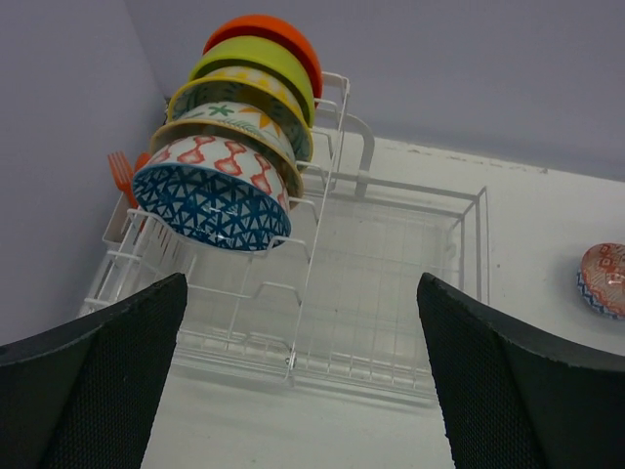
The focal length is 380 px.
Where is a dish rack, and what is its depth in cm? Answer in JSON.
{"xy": [317, 308], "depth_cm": 53.5}
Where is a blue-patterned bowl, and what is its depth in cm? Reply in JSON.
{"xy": [211, 188], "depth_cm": 32.5}
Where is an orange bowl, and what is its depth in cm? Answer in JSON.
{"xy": [271, 28], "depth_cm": 30.4}
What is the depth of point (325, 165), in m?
0.634
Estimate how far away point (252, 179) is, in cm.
24.0
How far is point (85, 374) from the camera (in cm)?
8.1
